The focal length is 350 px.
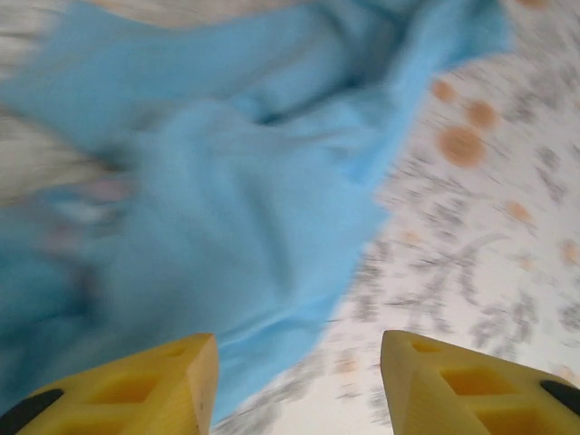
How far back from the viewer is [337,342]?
22.2cm

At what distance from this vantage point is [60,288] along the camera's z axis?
202 millimetres

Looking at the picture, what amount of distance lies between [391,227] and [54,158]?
0.794 ft

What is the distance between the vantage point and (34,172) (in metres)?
0.238

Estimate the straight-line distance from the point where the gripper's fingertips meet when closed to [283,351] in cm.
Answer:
12.7

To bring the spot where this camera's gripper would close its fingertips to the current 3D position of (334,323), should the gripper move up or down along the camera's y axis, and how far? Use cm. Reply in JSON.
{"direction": "down", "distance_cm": 3.3}

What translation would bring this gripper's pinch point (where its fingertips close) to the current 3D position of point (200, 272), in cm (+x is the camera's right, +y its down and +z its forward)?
(-5.6, -0.2, 11.5)

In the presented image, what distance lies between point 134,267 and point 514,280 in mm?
255

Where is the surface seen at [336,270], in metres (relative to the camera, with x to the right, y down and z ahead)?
(0.028, 0.033, 0.224)

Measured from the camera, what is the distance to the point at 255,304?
20.5cm

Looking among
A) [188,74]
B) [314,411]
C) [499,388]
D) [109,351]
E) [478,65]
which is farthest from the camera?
[478,65]

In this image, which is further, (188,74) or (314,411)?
(188,74)

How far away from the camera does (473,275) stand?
24.7 centimetres

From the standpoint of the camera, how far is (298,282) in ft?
0.688

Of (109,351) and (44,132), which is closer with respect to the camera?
(109,351)

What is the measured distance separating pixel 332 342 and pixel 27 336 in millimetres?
175

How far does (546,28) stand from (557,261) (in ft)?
0.801

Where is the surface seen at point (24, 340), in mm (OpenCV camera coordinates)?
(-149, 68, 193)

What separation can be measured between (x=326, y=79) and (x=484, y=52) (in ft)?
0.523

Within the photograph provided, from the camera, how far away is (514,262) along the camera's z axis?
0.255 metres

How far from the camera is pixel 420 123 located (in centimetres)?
28.9

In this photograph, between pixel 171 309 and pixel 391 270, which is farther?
pixel 391 270

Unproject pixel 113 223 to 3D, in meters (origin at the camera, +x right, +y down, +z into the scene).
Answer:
(-0.114, 0.003, 0.224)

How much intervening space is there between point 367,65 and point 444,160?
4.05 inches

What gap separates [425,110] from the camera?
29.5cm

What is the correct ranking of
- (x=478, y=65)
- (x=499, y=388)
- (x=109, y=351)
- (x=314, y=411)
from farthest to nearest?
1. (x=478, y=65)
2. (x=314, y=411)
3. (x=109, y=351)
4. (x=499, y=388)

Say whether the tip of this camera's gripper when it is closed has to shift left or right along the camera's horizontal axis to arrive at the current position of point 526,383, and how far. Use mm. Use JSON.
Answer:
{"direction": "right", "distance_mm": 40}
